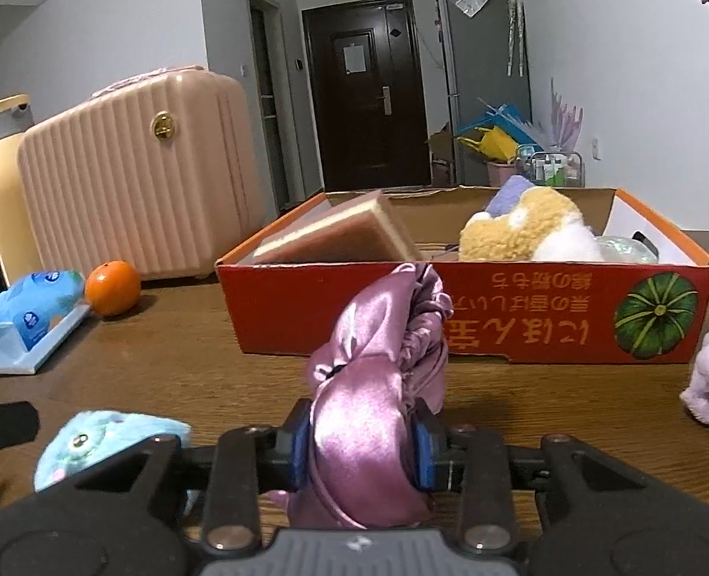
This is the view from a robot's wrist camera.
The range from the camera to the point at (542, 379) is 24cm.
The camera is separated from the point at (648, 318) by 22cm.
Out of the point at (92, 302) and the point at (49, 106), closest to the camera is the point at (92, 302).
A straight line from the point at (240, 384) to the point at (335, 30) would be 463cm long.
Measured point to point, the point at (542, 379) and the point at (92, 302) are 41cm apart.
